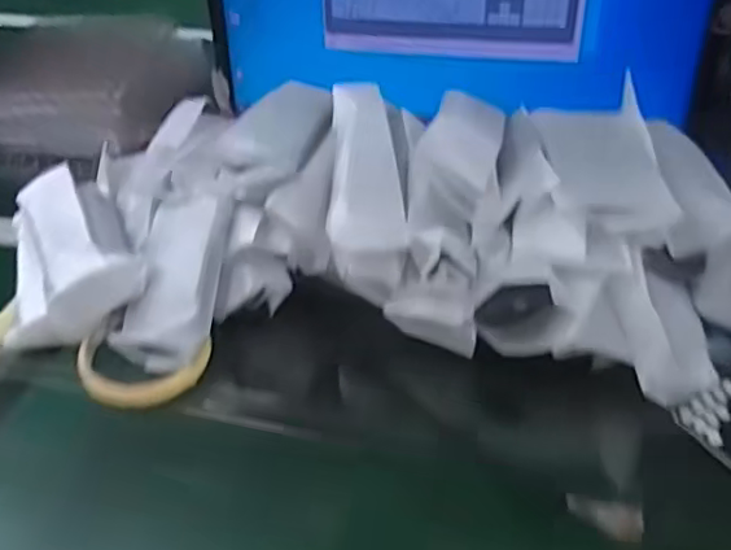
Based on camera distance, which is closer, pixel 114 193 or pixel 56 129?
pixel 114 193

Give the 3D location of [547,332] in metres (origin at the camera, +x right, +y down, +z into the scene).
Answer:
(0.114, 0.036, 0.471)

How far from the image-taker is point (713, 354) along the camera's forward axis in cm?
48.8

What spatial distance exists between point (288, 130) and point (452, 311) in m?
0.182

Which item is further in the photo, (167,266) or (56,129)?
(56,129)

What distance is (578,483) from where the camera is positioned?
518 millimetres

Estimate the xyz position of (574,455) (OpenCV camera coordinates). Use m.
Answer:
(0.144, 0.124, 0.516)

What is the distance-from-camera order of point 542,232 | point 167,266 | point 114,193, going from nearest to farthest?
point 542,232 < point 167,266 < point 114,193

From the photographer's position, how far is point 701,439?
44.0 centimetres

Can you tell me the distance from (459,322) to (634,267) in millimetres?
111

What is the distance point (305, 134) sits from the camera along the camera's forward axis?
542 mm

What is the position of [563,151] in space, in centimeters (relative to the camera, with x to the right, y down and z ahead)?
(12.6, -7.9, 47.9)

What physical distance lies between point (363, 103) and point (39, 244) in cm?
24.8

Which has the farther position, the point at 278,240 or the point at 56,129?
the point at 56,129

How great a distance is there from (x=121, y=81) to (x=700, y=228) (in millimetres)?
699

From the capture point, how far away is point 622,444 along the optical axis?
491mm

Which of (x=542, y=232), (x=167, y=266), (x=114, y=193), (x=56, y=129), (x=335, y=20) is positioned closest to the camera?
(x=542, y=232)

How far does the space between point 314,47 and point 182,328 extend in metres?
0.406

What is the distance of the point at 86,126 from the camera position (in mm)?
866

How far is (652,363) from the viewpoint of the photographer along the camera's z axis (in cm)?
44.4

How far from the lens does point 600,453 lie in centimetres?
50.4

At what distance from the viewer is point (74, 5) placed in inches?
61.71

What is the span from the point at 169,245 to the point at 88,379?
0.350 feet
